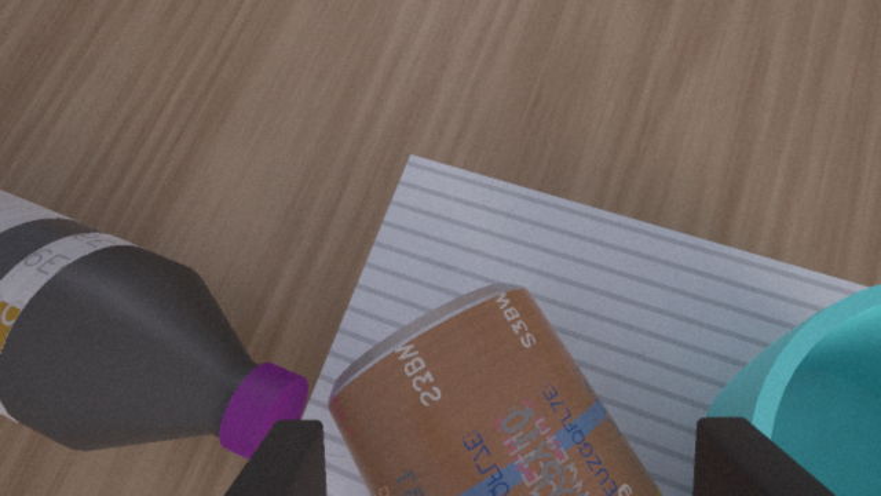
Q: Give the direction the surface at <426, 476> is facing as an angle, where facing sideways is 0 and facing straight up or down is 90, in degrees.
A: 68
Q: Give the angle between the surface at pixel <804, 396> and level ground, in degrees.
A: 0
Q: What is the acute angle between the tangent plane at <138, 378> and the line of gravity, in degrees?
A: 60
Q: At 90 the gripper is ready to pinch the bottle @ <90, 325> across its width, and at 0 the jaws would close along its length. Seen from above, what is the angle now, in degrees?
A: 22
